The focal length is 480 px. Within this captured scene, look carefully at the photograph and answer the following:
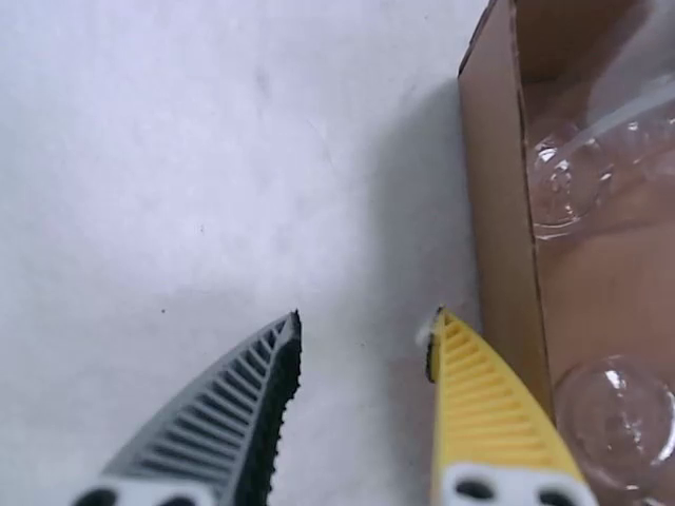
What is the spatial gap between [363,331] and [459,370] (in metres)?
0.056

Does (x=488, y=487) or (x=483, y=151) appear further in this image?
(x=483, y=151)

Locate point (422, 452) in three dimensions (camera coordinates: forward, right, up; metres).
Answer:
(0.156, 0.031, -0.066)

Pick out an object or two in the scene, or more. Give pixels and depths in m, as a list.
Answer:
- cardboard box [495,211]: 0.131 m

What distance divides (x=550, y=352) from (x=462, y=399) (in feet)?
0.235

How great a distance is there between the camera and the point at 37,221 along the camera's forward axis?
157mm

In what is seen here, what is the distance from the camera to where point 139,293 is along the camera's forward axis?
0.515 ft

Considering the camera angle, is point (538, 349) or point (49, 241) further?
point (49, 241)

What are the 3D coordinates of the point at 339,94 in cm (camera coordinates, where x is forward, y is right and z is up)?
(16.0, 0.4, 5.1)

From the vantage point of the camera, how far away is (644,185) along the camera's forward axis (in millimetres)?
155

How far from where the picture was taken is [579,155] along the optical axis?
15.5 cm

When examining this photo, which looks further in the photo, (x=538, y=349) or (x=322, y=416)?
(x=322, y=416)

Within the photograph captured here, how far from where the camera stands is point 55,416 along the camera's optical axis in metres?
0.155

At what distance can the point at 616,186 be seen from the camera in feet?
0.508

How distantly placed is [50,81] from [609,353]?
7.89 inches

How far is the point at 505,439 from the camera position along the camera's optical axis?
83 millimetres

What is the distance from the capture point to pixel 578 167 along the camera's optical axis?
155mm

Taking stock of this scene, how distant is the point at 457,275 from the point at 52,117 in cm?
14.3
